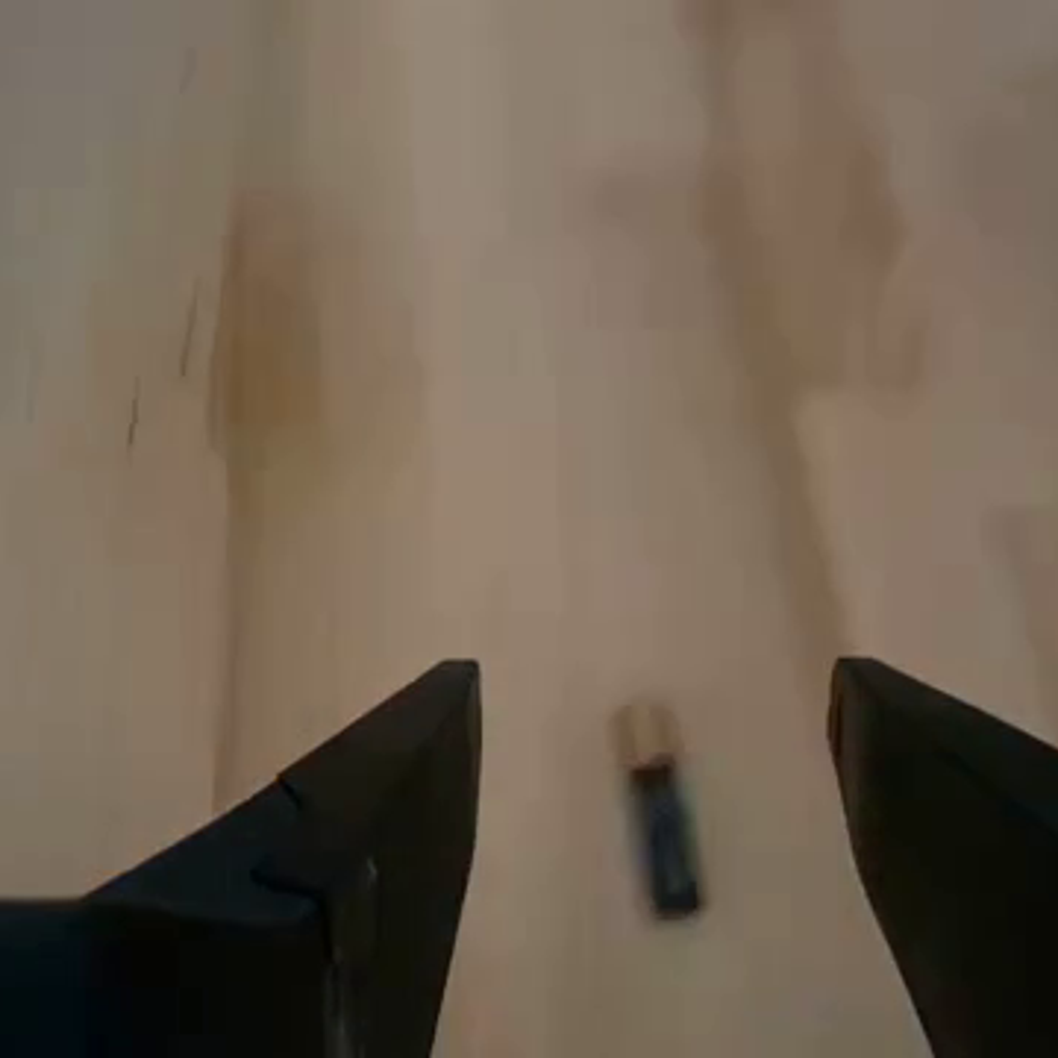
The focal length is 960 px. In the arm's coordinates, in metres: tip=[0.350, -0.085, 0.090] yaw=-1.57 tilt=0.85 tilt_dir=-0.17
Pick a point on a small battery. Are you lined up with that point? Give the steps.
Small battery: pixel (645, 721)
Going straight down, the gripper lands at: (531, 844)
Offset right in the image ≈ 0.024 m
Offset up in the image ≈ 0.026 m
Image right, in the arm's axes = (cos(yaw), sin(yaw)) = (cos(-1.57), sin(-1.57)) = (0.001, -1.000)
Image up, in the arm's axes = (-sin(yaw), cos(yaw)) = (1.000, 0.001)
Move = offset right × image right + offset up × image up = 0.024 × (0.001, -1.000) + 0.026 × (1.000, 0.001) = (0.026, -0.024) m
Target = tip + move = (0.350, -0.085) + (0.026, -0.024) = (0.376, -0.109) m
Length of the move = √(0.026² + (-0.024)²) = 0.035 m
Lined up (within 0.02 m)? 0.035 ≥ 0.02, so no
